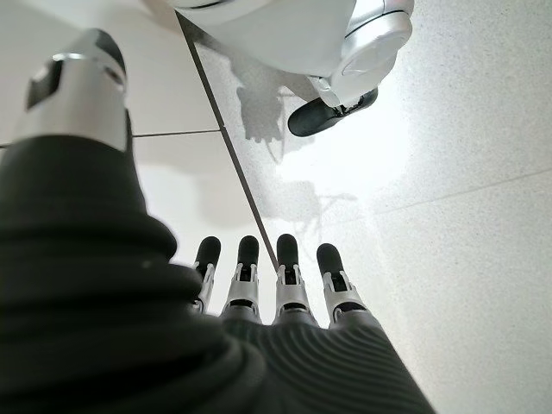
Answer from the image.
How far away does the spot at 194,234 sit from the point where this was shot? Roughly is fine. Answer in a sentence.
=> The estimated depth of the spot at 194,234 from the camera is 365 mm.
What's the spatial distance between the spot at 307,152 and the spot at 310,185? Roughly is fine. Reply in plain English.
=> Straight-line distance, the spot at 307,152 to the spot at 310,185: 80 mm.
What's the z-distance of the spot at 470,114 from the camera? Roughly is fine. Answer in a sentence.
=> The camera depth at the spot at 470,114 is 555 mm.
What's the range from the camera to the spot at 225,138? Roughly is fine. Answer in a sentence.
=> The spot at 225,138 is at a depth of 584 mm.
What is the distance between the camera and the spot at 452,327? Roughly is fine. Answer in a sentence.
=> The depth of the spot at 452,327 is 680 mm.
